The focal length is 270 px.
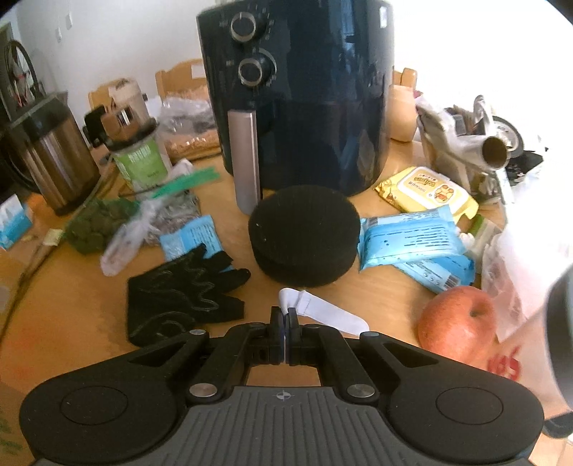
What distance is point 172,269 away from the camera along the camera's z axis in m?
0.291

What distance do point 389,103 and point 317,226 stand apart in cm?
21.5

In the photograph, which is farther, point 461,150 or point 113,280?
point 113,280

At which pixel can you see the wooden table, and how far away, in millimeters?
[90,323], 279 millimeters

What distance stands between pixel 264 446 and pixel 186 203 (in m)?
0.391

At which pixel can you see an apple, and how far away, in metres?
(458, 323), 0.184 metres

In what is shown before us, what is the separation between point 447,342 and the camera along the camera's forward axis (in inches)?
7.42

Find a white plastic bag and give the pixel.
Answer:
(519, 272)

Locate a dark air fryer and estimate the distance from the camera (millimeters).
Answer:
(304,89), 249 millimeters

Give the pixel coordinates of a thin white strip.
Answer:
[330, 313]

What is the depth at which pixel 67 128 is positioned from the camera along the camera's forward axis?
1.224 ft

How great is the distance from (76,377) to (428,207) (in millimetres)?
359

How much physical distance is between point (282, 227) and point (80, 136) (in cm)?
50.6

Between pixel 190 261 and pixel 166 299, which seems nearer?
pixel 166 299

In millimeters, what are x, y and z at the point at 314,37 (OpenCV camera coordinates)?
(31, -206, 202)

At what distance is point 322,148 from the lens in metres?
0.304

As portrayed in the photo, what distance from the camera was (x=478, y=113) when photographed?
24.9 centimetres

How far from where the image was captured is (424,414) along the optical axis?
0.045m

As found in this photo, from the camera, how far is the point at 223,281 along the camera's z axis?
0.916 ft

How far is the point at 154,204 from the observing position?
1.177 feet

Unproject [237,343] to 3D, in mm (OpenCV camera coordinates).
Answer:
(-14, 30, 81)

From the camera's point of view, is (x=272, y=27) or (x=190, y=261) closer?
(x=272, y=27)
